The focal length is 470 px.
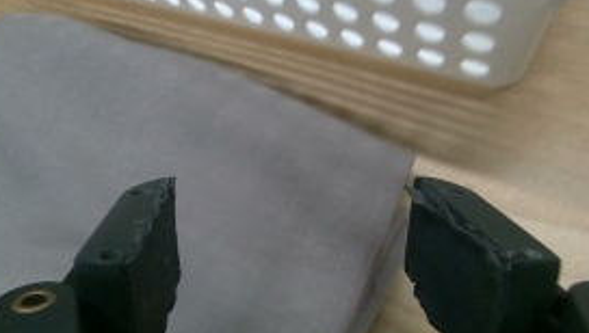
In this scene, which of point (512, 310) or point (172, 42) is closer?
point (512, 310)

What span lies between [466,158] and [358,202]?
0.140 feet

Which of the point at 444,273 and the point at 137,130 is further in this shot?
the point at 137,130

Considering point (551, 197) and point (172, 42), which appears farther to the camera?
point (172, 42)

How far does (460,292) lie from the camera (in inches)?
3.21

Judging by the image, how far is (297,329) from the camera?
14.1 centimetres

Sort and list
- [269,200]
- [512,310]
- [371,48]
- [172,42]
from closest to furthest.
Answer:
[512,310], [269,200], [371,48], [172,42]

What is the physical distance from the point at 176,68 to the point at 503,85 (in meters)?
0.113

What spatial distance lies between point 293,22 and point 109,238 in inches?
4.98

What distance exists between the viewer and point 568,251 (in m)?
0.146

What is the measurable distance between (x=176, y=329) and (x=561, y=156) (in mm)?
133

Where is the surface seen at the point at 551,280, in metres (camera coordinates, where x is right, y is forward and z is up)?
(0.037, 0.071, -0.017)

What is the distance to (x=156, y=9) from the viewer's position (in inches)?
8.87

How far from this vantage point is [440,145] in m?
0.167

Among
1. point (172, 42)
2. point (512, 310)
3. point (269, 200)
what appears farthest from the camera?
point (172, 42)

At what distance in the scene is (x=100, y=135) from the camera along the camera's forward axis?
16.7 cm

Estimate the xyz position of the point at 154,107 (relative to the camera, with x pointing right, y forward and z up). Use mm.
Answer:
(-50, 165, 21)

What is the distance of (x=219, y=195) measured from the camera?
154mm

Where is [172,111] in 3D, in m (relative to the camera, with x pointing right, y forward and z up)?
(-0.043, 0.163, 0.019)

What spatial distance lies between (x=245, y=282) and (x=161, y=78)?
0.259 feet

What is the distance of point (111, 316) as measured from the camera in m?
0.068

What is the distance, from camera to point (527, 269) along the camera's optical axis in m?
0.070

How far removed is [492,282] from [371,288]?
0.082 m
